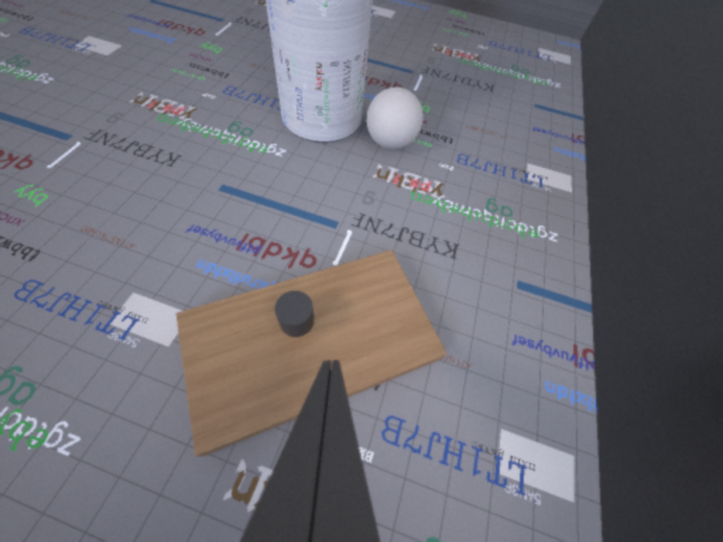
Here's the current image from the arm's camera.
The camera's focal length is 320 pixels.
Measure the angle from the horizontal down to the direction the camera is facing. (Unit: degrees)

~59 deg

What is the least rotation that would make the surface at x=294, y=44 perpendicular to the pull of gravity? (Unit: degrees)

~90 deg

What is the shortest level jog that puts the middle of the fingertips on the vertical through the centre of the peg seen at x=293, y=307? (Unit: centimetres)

~4.1 centimetres

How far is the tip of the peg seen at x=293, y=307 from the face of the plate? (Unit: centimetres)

~1.7 centimetres

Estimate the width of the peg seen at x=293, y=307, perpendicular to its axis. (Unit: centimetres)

~1.8 centimetres

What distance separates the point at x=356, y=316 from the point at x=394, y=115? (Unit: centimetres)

~14.8 centimetres

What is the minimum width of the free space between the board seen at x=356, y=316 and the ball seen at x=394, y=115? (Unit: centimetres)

~9.3 centimetres

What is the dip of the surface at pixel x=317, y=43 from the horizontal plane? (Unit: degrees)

~90 deg

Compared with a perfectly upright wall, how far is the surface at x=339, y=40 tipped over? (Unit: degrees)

~0 deg

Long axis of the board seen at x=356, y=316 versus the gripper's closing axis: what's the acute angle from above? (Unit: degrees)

~21 deg

